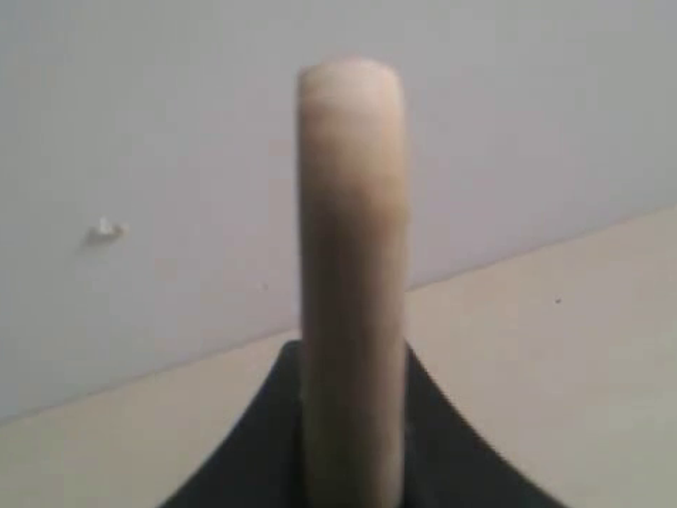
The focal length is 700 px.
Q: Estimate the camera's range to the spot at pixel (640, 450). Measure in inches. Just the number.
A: 14.8
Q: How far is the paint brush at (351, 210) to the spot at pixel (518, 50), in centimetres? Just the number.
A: 42.0
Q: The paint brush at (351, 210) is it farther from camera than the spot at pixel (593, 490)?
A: No.
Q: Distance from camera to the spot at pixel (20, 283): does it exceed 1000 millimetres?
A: No.
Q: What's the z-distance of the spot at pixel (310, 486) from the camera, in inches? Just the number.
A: 3.2
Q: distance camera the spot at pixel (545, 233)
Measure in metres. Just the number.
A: 0.535
